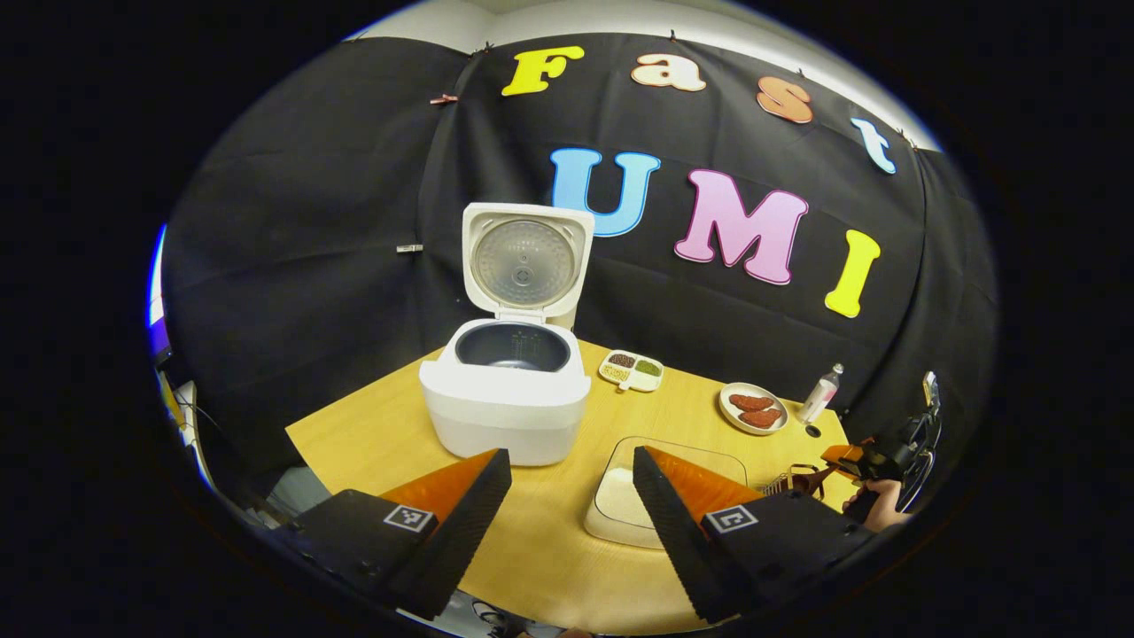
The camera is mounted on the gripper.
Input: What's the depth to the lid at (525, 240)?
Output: about 49.7 cm
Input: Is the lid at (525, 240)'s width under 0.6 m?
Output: yes
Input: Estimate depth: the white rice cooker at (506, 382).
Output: about 34.2 cm
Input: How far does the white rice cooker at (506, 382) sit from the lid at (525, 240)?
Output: about 30.2 cm
